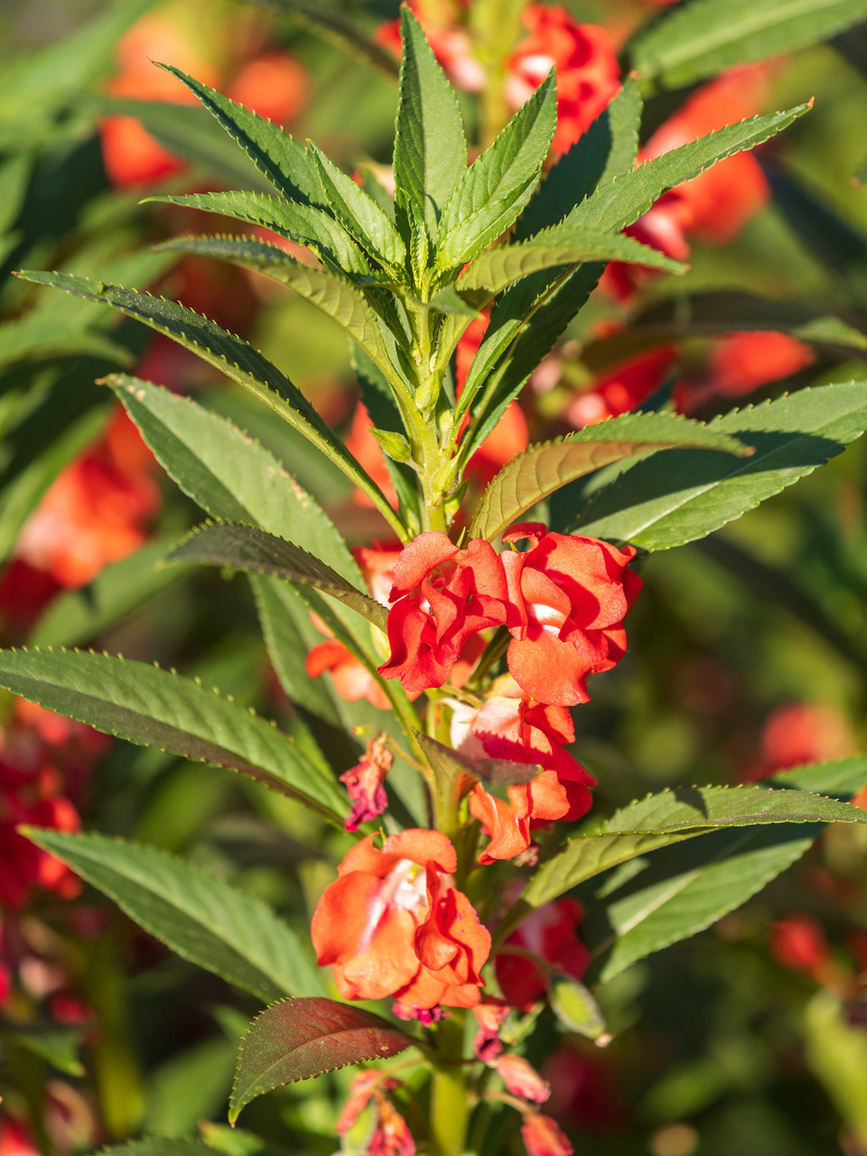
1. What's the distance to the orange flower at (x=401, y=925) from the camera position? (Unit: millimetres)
Around 348 millimetres.
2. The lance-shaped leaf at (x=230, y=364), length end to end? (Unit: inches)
Around 3.7 inches, longest side.
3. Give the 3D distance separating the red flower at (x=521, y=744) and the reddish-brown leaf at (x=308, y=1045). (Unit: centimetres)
About 7.8 centimetres.
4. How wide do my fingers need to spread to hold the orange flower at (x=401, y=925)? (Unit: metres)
It measures about 0.040 metres.
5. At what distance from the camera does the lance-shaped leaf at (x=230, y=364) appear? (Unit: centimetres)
Somewhere near 32.2 centimetres.
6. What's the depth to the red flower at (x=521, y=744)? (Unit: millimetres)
It's roughly 341 millimetres from the lens.
